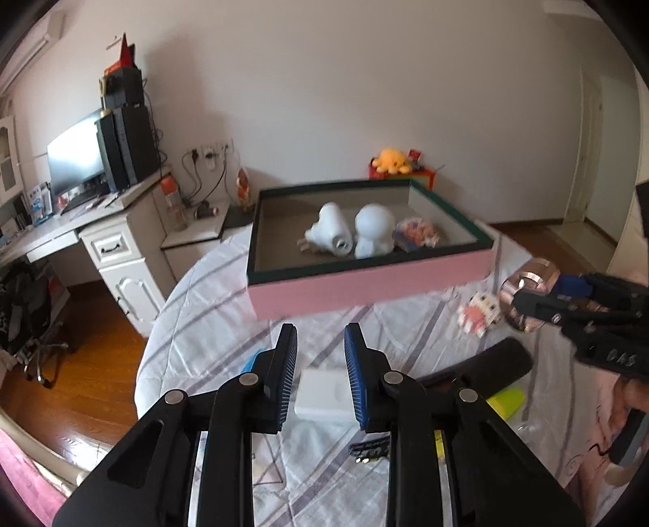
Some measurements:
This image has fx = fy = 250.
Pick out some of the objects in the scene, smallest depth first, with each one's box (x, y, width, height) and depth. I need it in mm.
yellow bottle: [434, 387, 91, 74]; 132 mm
white box: [294, 368, 62, 55]; 162 mm
pink and white plush toy: [457, 292, 44, 45]; 208 mm
pink box: [247, 180, 246, 139]; 223 mm
white round figurine: [355, 204, 40, 55]; 274 mm
white round figurine: [305, 202, 48, 54]; 294 mm
orange plush toy: [372, 149, 40, 26]; 1135 mm

